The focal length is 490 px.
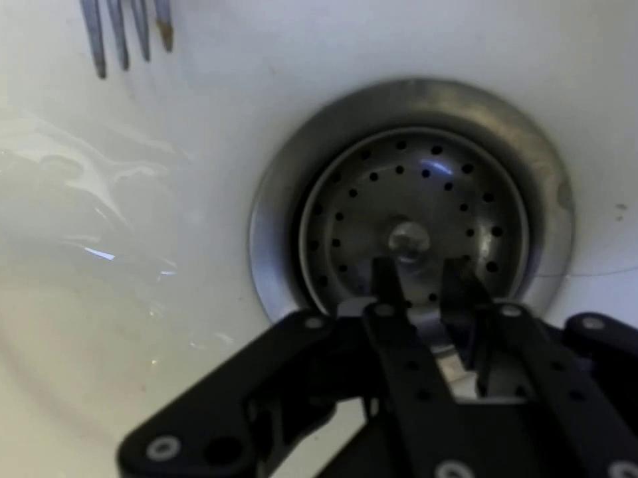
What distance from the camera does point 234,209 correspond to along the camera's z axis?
16.3cm

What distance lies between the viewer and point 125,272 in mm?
170

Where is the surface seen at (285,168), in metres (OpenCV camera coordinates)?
(-0.011, -0.023, 0.159)

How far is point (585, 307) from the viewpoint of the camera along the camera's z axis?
0.172 metres

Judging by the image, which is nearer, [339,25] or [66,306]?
[339,25]

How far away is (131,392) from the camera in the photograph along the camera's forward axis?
0.609 feet

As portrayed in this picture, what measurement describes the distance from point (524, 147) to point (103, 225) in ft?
0.460

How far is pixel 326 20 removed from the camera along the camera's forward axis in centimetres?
14.4

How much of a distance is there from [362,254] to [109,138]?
0.091m

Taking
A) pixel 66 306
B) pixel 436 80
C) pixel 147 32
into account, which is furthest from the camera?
pixel 66 306

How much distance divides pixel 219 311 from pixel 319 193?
56mm

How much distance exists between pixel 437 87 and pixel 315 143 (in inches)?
1.63

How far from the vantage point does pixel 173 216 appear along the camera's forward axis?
16.4cm

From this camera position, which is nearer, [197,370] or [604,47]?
[604,47]

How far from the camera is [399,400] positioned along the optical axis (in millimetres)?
85

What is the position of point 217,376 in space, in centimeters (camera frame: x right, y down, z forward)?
(-2.1, 2.8, 10.0)

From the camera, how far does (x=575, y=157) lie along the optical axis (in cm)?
15.6
